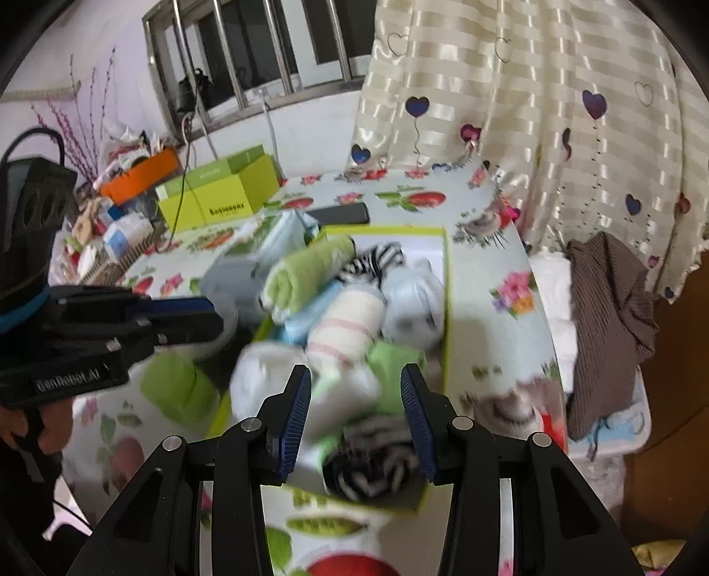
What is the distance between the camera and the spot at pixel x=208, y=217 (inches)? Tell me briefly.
Its depth is about 20.7 inches.
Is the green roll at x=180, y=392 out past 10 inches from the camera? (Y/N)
N
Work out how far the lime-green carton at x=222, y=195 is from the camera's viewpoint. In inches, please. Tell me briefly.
The depth is 19.0 inches.
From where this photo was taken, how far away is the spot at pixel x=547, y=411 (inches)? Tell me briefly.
I'd say 6.0 inches.
